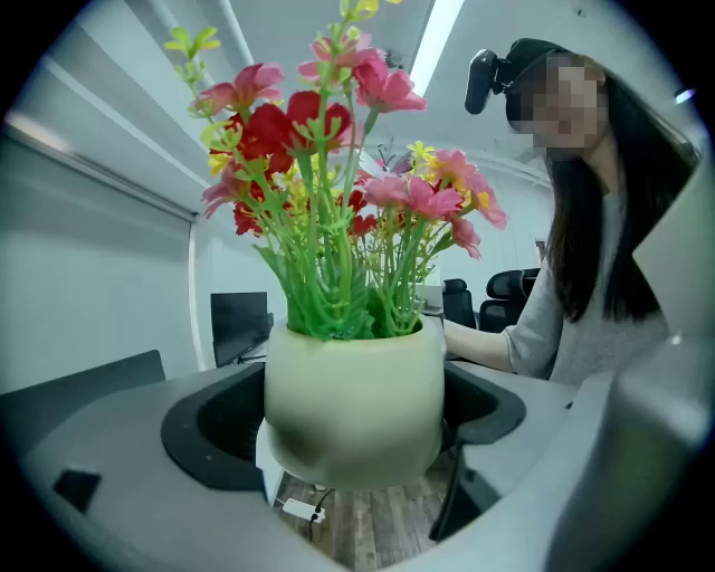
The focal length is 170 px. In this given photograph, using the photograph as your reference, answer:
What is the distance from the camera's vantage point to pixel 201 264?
0.859 meters

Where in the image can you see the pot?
(355, 391)

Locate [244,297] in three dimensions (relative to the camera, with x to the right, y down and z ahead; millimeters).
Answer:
(-688, 79, 906)

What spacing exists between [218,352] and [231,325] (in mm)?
169

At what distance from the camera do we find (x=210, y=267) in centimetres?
86.9

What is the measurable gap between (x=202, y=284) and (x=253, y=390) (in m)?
1.233

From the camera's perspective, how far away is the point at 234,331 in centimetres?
78.5

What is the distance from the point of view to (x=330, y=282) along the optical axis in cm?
6.7

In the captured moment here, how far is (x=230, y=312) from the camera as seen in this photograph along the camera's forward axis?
30.19 inches

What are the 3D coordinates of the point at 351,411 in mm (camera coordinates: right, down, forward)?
(-2, 45, 51)

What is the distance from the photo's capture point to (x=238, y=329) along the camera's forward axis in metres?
0.831

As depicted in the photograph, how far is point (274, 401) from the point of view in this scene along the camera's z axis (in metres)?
0.060

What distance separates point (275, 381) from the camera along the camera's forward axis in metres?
0.061
